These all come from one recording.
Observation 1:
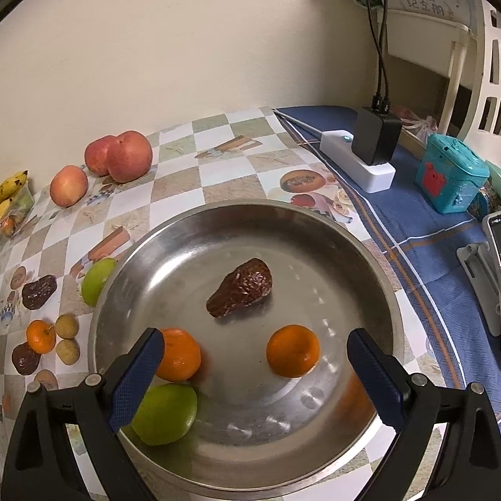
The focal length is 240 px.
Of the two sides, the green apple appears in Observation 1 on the left.
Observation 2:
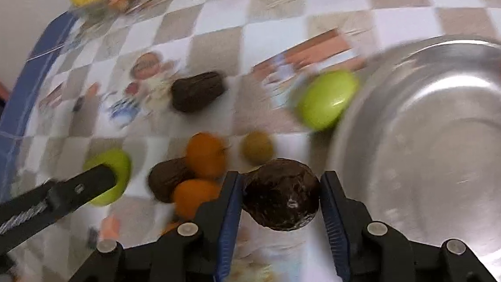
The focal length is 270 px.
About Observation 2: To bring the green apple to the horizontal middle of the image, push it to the left.
